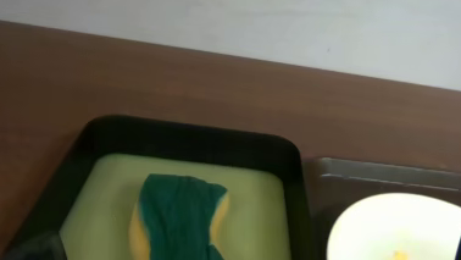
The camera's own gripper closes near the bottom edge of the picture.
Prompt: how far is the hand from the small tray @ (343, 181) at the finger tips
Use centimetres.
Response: approximately 31.7 centimetres

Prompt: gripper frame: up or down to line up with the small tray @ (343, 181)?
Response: down

